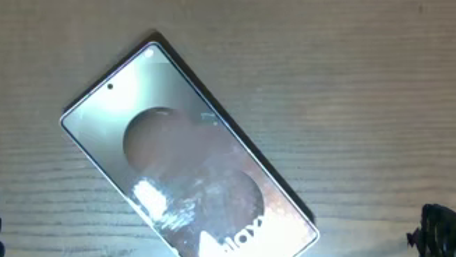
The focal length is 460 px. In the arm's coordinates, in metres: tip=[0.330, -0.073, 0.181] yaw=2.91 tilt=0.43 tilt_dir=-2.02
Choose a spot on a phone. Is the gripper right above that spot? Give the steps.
Phone: at (151, 130)
Going straight down, the gripper lands at: (190, 115)
Offset right in the picture: about -0.023 m
Offset up in the picture: about -0.010 m
Picture right, in the arm's axes = (cos(yaw), sin(yaw)) = (cos(2.91), sin(2.91)) = (-0.973, 0.230)
Picture up, in the arm's axes = (-sin(yaw), cos(yaw)) = (-0.230, -0.973)
Move = offset right * picture right + offset up * picture up = -0.023 * (-0.973, 0.230) + (-0.010) * (-0.230, -0.973) = (0.025, 0.004) m
Target = tip + move = (0.330, -0.073) + (0.025, 0.004) = (0.355, -0.069) m
Length of the move = sqrt(0.025^2 + 0.004^2) = 0.025 m
Lined up (within 0.02 m)? 0.025 >= 0.02, so no
